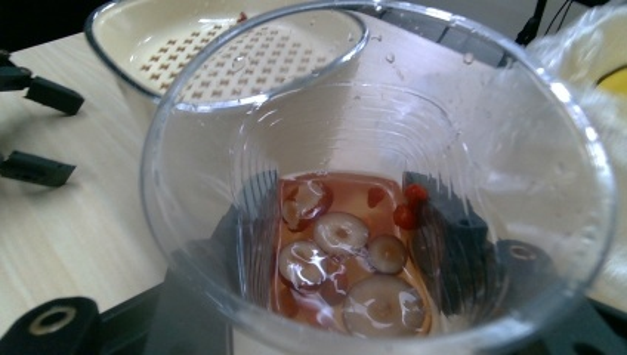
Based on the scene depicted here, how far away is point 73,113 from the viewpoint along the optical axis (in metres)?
0.319

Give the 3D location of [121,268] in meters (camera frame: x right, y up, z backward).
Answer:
(-0.137, -0.065, -0.229)

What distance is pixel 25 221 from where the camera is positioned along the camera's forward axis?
24.5 centimetres

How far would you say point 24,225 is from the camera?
0.243m

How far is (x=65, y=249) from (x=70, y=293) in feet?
0.121

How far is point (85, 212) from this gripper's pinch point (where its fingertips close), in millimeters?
239

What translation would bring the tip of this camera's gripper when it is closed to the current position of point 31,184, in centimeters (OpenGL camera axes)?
(-24.5, 0.1, -15.5)

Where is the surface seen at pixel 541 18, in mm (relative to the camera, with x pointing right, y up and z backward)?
(620, 429, -863)

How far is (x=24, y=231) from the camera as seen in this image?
0.240m

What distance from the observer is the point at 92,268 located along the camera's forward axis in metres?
0.226

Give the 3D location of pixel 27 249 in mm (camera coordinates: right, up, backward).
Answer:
(-207, -52, -231)

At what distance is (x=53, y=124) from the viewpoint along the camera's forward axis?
314 millimetres

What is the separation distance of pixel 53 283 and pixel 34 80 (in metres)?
0.190

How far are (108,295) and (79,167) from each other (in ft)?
0.429

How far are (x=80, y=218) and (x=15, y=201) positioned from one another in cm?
5.7

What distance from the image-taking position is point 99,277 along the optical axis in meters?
0.223

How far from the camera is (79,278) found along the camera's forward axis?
220 millimetres

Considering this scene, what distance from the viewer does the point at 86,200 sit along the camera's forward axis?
262 millimetres

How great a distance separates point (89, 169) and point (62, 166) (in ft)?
0.101

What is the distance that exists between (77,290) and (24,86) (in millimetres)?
196
